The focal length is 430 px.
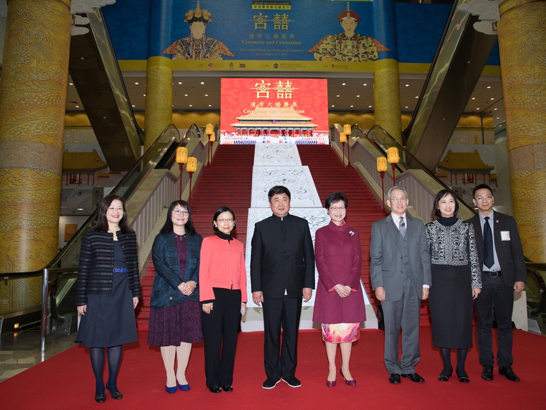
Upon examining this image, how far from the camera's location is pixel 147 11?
19262mm

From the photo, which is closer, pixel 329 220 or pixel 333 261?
pixel 333 261

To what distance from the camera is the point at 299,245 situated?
3.60 metres

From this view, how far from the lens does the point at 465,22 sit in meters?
12.2

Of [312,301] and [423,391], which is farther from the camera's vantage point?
[312,301]

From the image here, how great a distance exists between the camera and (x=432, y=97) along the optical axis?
1475 cm

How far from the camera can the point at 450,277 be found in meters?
3.59

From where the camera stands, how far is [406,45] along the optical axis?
63.9ft

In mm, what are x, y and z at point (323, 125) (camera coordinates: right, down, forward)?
(2300, -3596, 19525)

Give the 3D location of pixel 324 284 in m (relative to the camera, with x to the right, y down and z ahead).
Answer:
(0.43, 0.66, 3.57)

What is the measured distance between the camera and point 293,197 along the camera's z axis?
994 centimetres

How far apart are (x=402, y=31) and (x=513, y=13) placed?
39.1 ft

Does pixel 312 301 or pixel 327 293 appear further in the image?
pixel 312 301

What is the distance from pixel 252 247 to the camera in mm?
3550

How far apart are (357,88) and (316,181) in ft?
38.4

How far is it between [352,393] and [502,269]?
1692mm

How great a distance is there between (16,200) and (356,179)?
785 centimetres

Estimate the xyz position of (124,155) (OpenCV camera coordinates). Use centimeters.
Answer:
(-613, -206, 1787)

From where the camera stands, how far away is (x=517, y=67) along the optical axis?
26.9 ft

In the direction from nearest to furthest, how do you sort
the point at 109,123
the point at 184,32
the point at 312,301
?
the point at 312,301 → the point at 109,123 → the point at 184,32

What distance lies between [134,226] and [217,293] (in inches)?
172

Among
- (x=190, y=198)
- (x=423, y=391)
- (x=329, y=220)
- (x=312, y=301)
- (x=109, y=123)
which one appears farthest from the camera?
(x=109, y=123)

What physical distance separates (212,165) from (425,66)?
1185 cm
